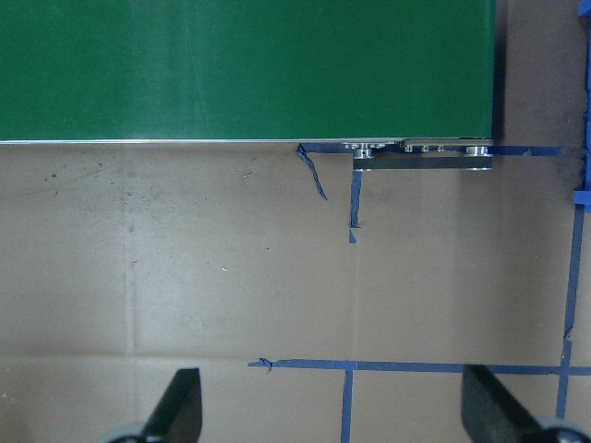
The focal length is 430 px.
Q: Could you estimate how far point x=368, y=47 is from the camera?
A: approx. 14.9 in
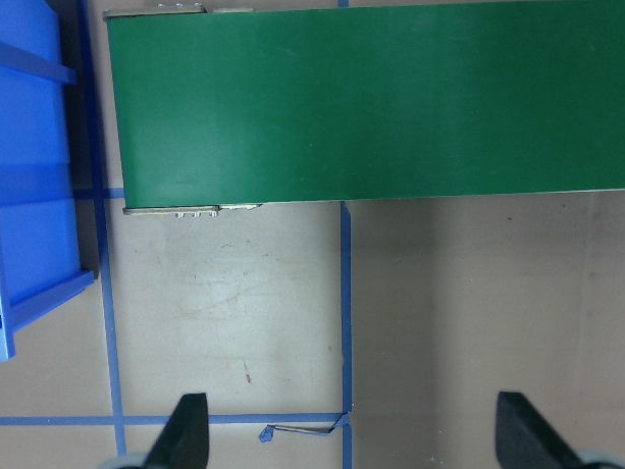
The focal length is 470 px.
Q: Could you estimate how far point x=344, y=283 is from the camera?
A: approx. 18.6 in
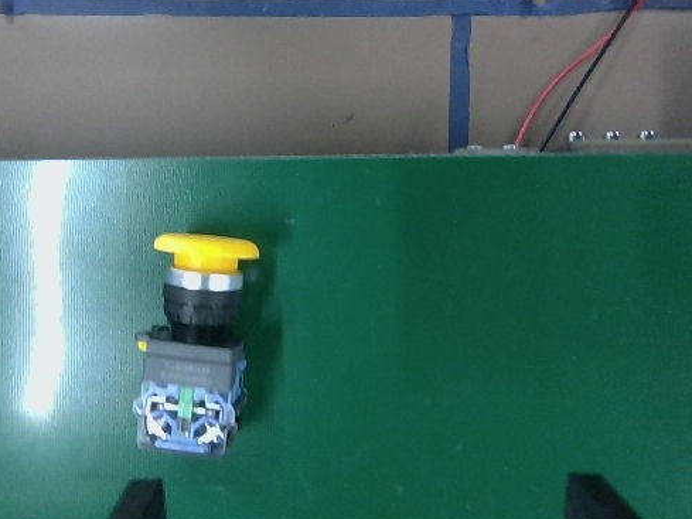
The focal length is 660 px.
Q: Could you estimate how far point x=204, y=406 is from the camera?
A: approx. 9.4 in
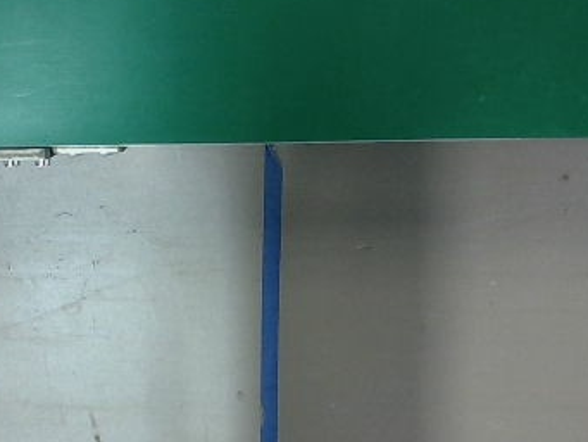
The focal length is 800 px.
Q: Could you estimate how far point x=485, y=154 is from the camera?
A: approx. 17.9 in
